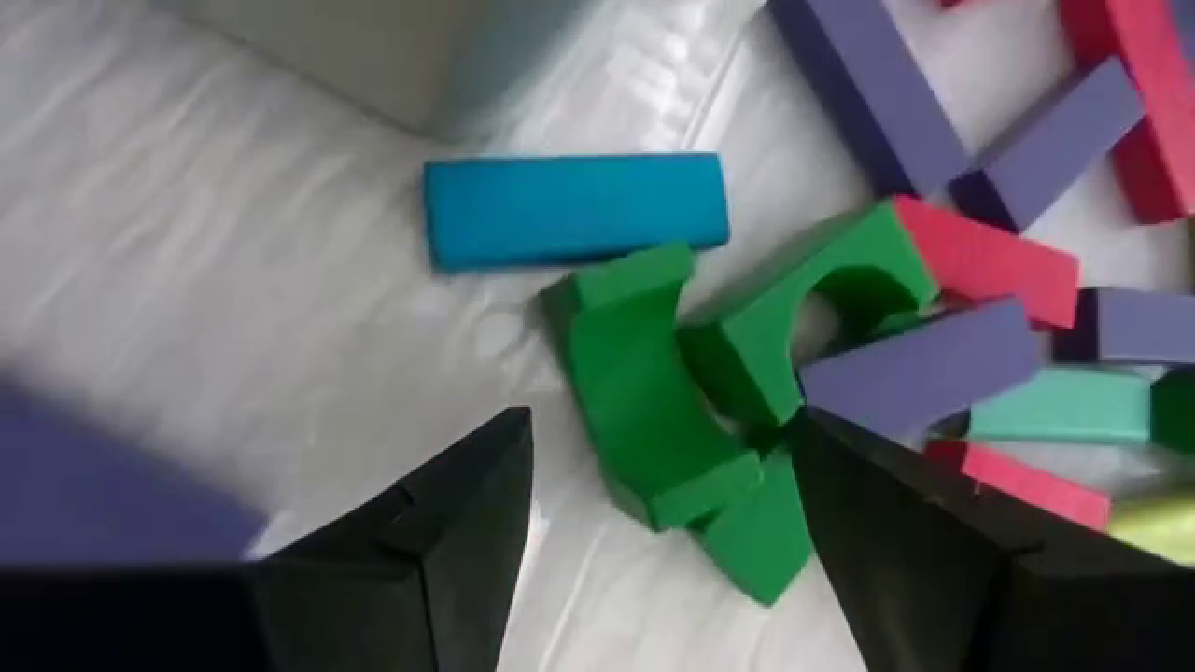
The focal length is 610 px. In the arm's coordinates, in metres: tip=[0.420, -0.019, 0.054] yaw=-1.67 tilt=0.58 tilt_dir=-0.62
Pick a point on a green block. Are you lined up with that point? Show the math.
Green block: at (678, 467)
Going straight down, the gripper lands at: (570, 434)
Offset right in the image ≈ 0.020 m
Offset up in the image ≈ -0.007 m
Image right, in the arm's axes = (cos(yaw), sin(yaw)) = (cos(-1.67), sin(-1.67)) = (-0.099, -0.995)
Image up, in the arm's axes = (-sin(yaw), cos(yaw)) = (0.995, -0.099)
Move = offset right · image right + offset up · image up = 0.020 · (-0.099, -0.995) + (-0.007) · (0.995, -0.099) = (-0.009, -0.019) m
Target = tip + move = (0.420, -0.019) + (-0.009, -0.019) = (0.411, -0.038) m
Length of the move = √((-0.009)² + (-0.019)²) = 0.021 m
Lined up (within 0.02 m)? 0.021 ≥ 0.02, so no
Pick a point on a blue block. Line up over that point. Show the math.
Blue block: at (574, 208)
Going straight down, the gripper lands at: (570, 434)
Offset right in the image ≈ -0.005 m
Offset up in the image ≈ 0.055 m
Image right, in the arm's axes = (cos(yaw), sin(yaw)) = (cos(-1.67), sin(-1.67)) = (-0.099, -0.995)
Image up, in the arm's axes = (-sin(yaw), cos(yaw)) = (0.995, -0.099)
Move = offset right · image right + offset up · image up = -0.005 · (-0.099, -0.995) + 0.055 · (0.995, -0.099) = (0.055, 0.000) m
Target = tip + move = (0.420, -0.019) + (0.055, 0.000) = (0.475, -0.019) m
Length of the move = √(0.055² + 0.000²) = 0.055 m
Already lined up (within 0.02 m)? 0.055 ≥ 0.02, so no
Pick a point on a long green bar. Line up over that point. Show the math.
Long green bar: at (1080, 404)
Going straight down, the gripper lands at: (570, 434)
Offset right in the image ≈ 0.161 m
Offset up in the image ≈ 0.010 m
Image right, in the arm's axes = (cos(yaw), sin(yaw)) = (cos(-1.67), sin(-1.67)) = (-0.099, -0.995)
Image up, in the arm's axes = (-sin(yaw), cos(yaw)) = (0.995, -0.099)
Move = offset right · image right + offset up · image up = 0.161 · (-0.099, -0.995) + 0.010 · (0.995, -0.099) = (-0.006, -0.161) m
Target = tip + move = (0.420, -0.019) + (-0.006, -0.161) = (0.414, -0.180) m
Length of the move = √((-0.006)² + (-0.161)²) = 0.161 m
Already lined up (within 0.02 m)? 0.161 ≥ 0.02, so no
